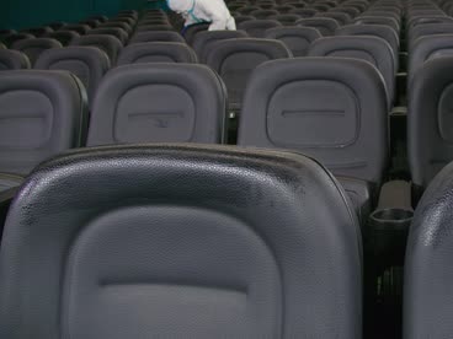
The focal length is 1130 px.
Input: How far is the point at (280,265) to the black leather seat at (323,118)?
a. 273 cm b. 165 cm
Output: b
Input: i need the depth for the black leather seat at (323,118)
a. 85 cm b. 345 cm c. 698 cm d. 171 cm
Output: b
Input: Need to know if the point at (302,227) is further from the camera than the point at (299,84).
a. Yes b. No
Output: b
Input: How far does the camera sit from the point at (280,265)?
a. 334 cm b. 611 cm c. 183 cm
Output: c
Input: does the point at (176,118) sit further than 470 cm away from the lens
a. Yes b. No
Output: b
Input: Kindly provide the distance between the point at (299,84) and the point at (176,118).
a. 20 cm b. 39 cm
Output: b
